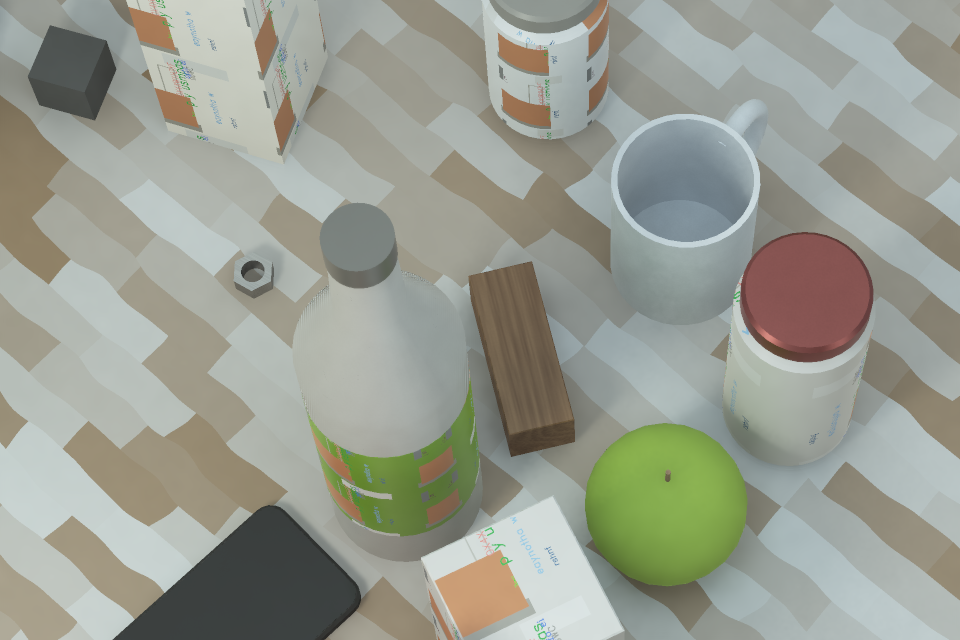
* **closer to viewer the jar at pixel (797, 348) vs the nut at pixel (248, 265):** the jar
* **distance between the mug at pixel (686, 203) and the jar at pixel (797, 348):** 21 centimetres
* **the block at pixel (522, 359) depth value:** 134 centimetres
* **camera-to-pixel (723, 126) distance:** 131 centimetres
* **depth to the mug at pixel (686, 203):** 140 centimetres
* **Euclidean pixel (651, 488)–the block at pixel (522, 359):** 11 centimetres
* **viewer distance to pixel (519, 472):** 135 centimetres
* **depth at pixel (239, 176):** 142 centimetres
